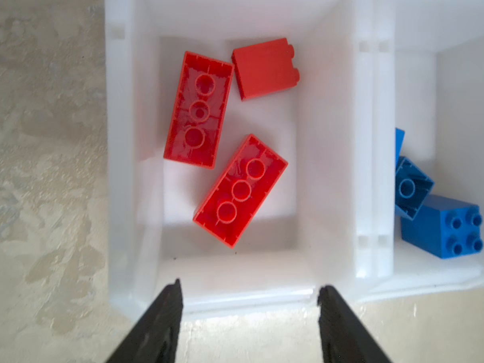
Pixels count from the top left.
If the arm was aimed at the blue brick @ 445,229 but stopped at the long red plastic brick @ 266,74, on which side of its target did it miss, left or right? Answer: Left
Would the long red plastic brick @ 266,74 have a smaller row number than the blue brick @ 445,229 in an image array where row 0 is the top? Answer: Yes
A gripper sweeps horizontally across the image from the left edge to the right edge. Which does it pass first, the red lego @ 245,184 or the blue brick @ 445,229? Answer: The red lego
